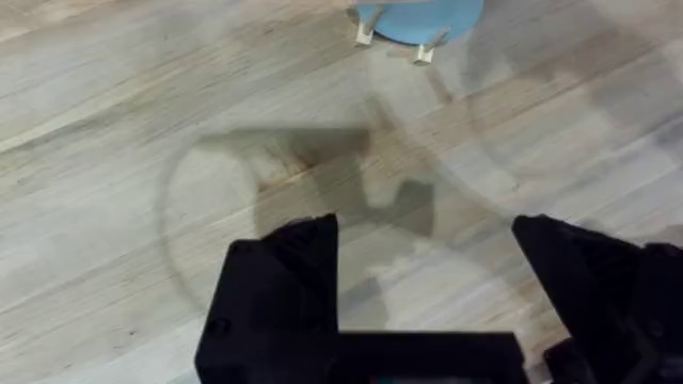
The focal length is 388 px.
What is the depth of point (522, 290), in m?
0.462
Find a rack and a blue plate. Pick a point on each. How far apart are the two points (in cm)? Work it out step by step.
Rack: pixel (365, 35), depth ≈ 40.1 cm
Blue plate: pixel (416, 16), depth ≈ 37.3 cm
Offset across the image ≈ 4.8 cm
Depth offset = 40.1 − 37.3 = 2.8 cm
Straight-line distance = √(offset across the image² + depth offset²) = √(4.8² + 2.8²) = 5.6 cm
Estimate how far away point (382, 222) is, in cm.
43.1
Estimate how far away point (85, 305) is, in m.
0.389
